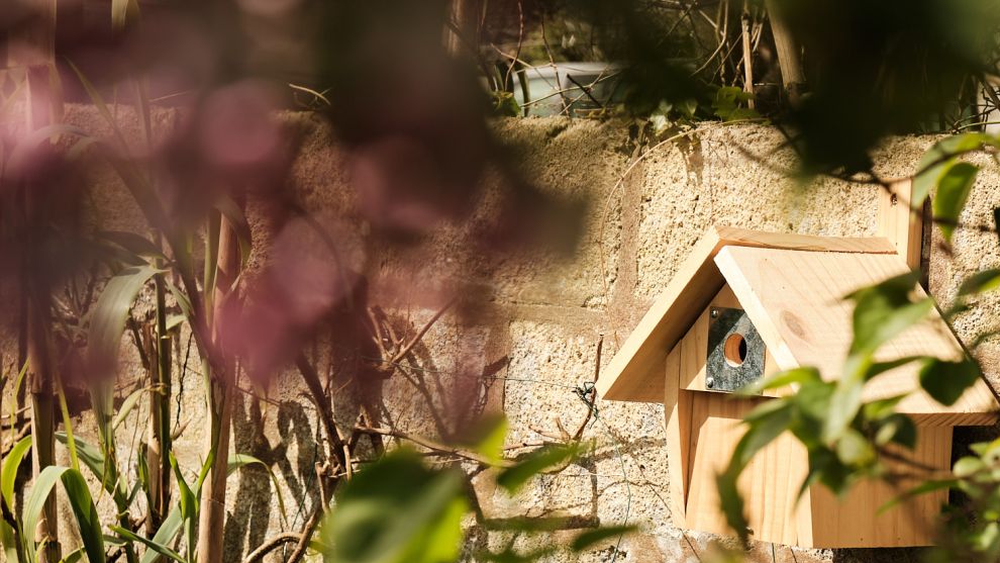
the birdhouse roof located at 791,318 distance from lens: 50.0 inches.
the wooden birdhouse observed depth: 49.3 inches.
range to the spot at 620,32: 27.3 inches.
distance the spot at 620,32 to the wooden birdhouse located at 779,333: 22.6 inches.
